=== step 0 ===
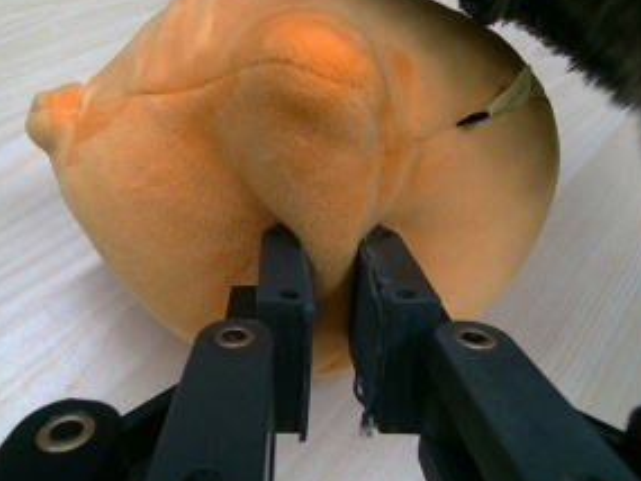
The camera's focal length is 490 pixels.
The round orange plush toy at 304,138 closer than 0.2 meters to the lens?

yes

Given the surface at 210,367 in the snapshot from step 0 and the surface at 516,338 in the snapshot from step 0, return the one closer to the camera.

the surface at 210,367 in the snapshot from step 0

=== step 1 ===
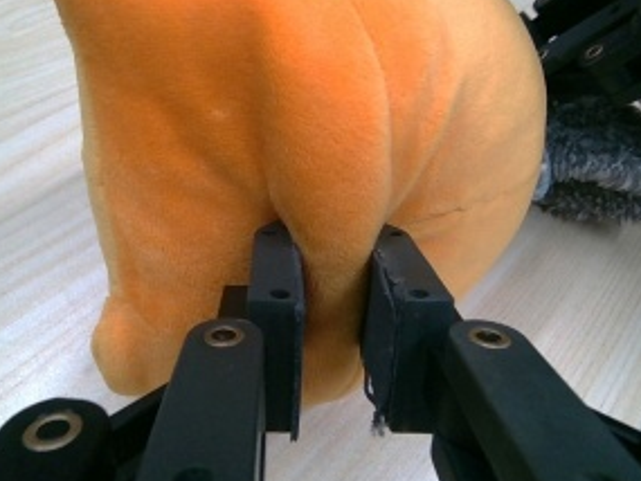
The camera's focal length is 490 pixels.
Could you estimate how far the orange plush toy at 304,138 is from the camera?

0.097 meters

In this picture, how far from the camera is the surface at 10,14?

0.230 meters

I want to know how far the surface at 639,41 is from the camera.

0.138 meters

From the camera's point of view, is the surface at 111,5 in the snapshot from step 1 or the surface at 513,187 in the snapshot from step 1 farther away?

the surface at 513,187 in the snapshot from step 1

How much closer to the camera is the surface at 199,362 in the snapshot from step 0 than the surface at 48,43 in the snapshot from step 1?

0.158 meters

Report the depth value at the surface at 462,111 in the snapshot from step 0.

0.108 meters

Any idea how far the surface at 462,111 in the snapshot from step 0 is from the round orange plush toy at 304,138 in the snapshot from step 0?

0.041 meters

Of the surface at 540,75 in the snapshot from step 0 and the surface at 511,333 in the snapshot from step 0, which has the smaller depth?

the surface at 511,333 in the snapshot from step 0

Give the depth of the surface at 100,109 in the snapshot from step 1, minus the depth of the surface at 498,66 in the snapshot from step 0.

-0.030 meters

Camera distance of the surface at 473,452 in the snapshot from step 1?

0.071 meters

